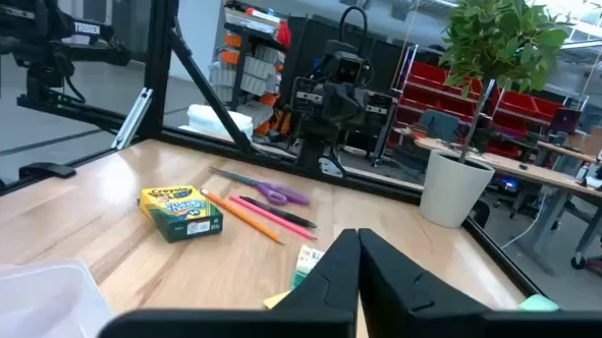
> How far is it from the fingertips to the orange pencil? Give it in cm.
The distance from the fingertips to the orange pencil is 42.9 cm.
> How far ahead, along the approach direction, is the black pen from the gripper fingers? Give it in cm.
Looking down the gripper's axis, the fingertips are behind the black pen by 38.1 cm.
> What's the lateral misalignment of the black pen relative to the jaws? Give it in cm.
The lateral shift required before the jaws line up with the black pen is 5.1 cm left.
